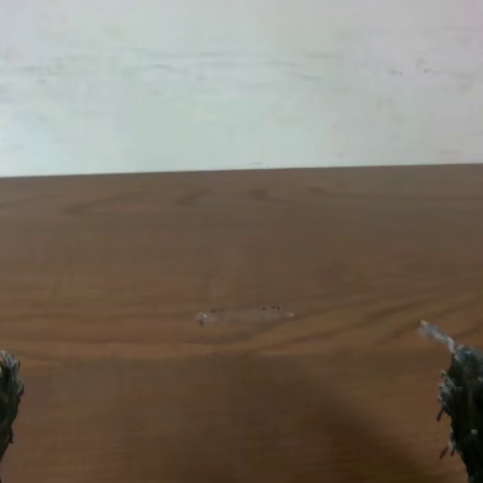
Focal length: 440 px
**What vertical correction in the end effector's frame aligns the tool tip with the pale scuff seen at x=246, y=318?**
138 mm down

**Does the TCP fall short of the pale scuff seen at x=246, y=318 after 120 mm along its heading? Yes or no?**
yes

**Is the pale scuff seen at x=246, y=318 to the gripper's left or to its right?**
right

